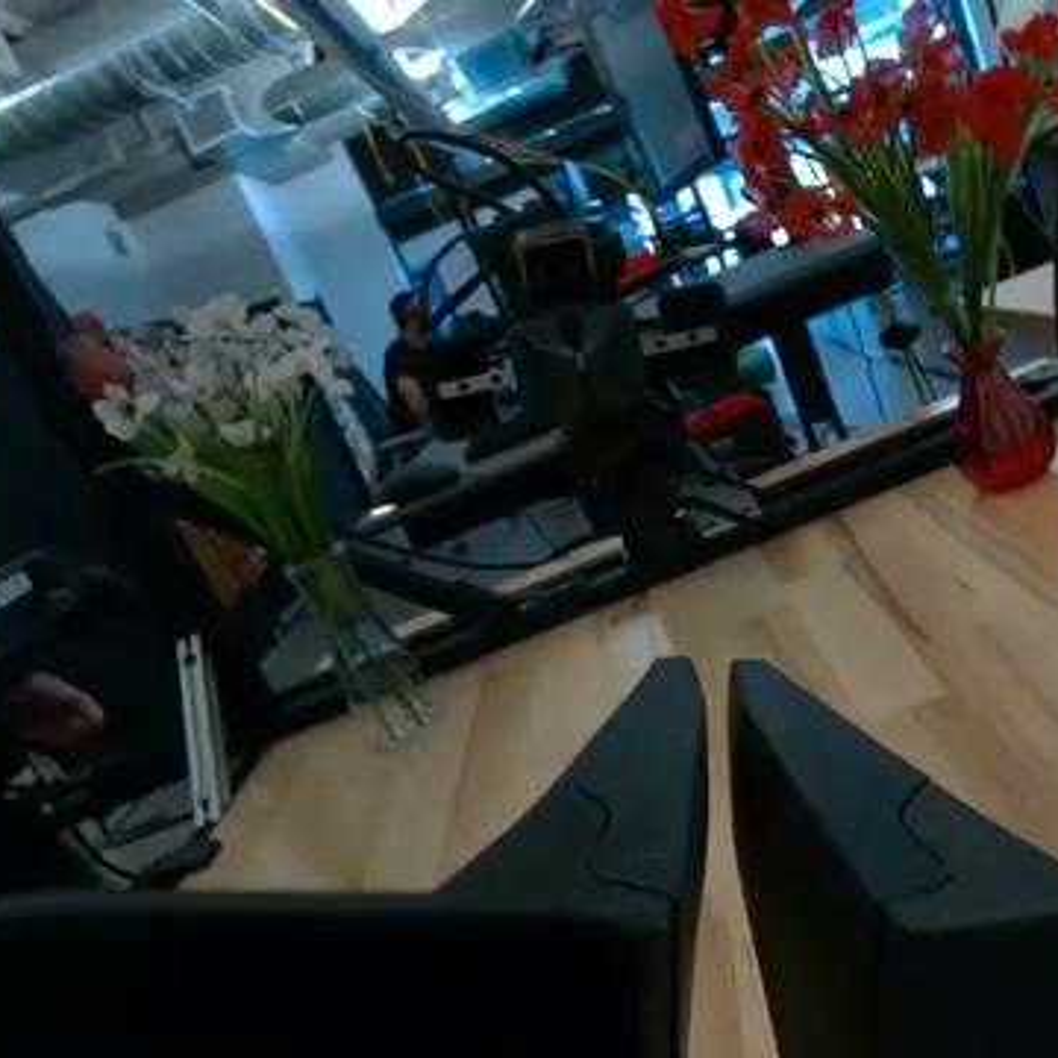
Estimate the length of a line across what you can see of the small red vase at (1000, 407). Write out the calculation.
Physical span: about 10.1 cm
Edges: (992, 340), (1010, 488)
Span in pixels = sqrt((1010 - 992)^2 + (488 - 340)^2) = 149 px
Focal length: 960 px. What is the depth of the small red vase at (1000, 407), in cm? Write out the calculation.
Depth = focal length * physical span / span in pixels = 960 * 10.1 / 149 = 65.1 cm
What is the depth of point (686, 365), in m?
0.589
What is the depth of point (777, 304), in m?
1.123
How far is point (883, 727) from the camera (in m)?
0.453
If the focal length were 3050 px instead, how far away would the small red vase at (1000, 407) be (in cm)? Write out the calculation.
Depth = focal length * physical span / span in pixels = 3050 * 10.1 / 149 = 206.7 cm
